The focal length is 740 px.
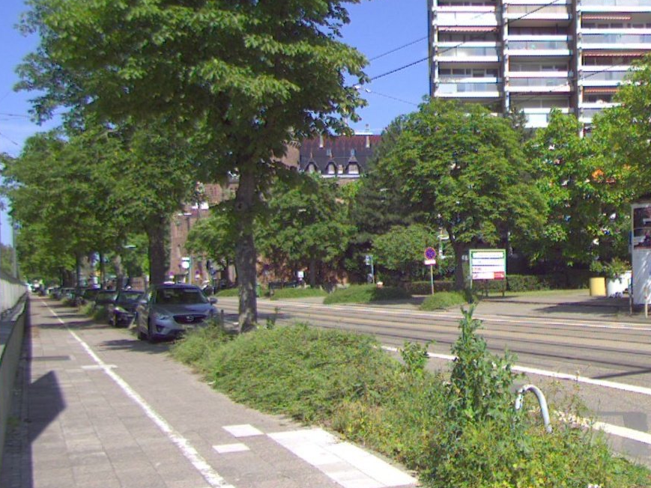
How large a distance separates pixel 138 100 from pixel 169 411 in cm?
959

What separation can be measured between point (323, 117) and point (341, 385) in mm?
6991

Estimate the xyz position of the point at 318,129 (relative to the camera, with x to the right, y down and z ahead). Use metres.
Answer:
(-0.08, -2.05, 14.15)

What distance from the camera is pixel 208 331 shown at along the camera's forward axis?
14857 mm

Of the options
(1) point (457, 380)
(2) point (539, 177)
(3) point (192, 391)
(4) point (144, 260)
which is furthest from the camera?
(2) point (539, 177)

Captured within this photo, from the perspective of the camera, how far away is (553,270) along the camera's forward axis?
48622 mm

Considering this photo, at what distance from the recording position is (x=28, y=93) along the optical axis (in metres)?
26.5

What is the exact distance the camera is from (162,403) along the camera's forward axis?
368 inches

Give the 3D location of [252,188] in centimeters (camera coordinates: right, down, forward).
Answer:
(-140, -107, 1559)

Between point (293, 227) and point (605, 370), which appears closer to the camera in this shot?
point (605, 370)

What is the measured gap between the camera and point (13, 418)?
848 cm

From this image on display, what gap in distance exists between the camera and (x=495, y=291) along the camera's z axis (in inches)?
1683

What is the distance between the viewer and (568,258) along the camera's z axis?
47.2m

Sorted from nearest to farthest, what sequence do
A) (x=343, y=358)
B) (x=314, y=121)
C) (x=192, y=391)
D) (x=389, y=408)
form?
(x=389, y=408)
(x=343, y=358)
(x=192, y=391)
(x=314, y=121)

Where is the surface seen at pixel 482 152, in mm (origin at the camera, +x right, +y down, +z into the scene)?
(7982, -4528, 37119)

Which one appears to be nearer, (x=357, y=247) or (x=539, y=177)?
(x=539, y=177)

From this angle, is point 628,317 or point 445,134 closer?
point 628,317

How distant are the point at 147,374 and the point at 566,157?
3893 cm

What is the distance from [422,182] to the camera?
38.3 m

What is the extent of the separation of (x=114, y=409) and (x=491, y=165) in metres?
29.9

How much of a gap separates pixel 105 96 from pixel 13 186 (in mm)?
11551

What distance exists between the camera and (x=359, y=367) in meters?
8.34

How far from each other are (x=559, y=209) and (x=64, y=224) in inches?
1431
